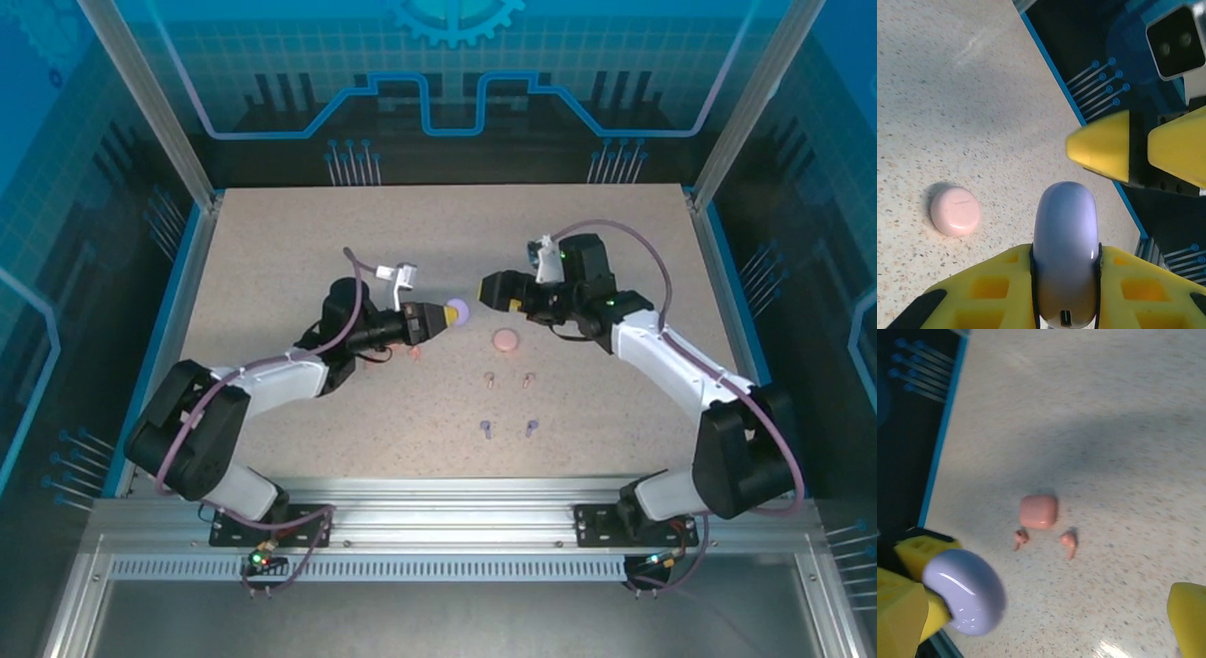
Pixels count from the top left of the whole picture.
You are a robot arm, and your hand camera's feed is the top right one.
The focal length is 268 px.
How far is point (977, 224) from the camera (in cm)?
26.4
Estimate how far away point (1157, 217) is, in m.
0.70
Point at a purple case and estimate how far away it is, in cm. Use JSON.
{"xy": [1065, 233], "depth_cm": 7.6}
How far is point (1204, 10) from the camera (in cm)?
16.4
